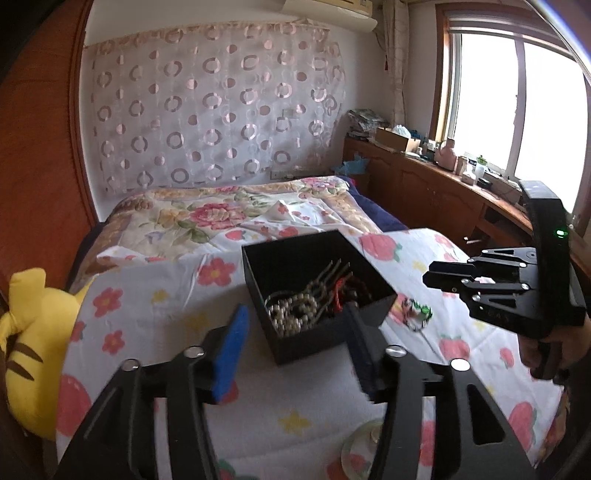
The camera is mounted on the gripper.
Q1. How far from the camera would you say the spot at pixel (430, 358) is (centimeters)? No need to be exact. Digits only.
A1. 20

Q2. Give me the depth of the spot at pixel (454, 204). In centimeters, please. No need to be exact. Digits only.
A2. 115

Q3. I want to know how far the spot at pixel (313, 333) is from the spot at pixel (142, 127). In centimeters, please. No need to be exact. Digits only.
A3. 203

